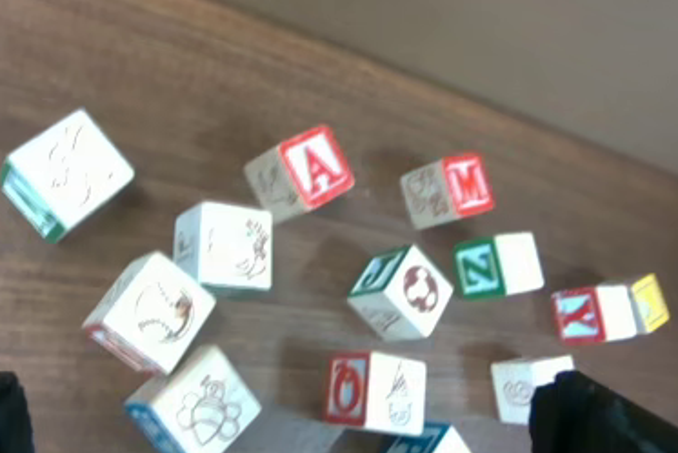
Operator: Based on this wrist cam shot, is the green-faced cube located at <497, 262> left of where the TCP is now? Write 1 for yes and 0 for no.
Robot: 0
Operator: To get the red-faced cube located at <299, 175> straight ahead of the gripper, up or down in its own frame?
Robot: down
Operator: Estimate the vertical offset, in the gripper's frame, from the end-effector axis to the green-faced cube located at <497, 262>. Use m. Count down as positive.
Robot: 0.088
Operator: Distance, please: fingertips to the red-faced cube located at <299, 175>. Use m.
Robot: 0.153
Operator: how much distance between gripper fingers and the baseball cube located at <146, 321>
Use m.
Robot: 0.112
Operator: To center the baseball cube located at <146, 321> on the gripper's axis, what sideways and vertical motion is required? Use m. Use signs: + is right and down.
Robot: [-0.047, 0.052]
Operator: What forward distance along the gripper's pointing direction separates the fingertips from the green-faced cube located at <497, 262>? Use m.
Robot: 0.179
